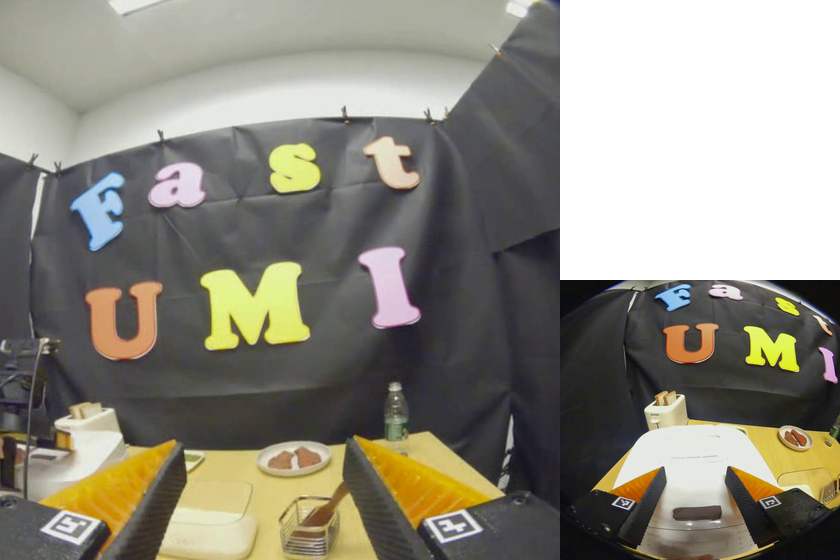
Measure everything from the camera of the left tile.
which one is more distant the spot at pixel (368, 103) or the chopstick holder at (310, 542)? I think the spot at pixel (368, 103).
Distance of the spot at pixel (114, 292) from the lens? I'd say 1120 mm.
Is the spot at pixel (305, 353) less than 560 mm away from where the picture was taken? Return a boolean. False
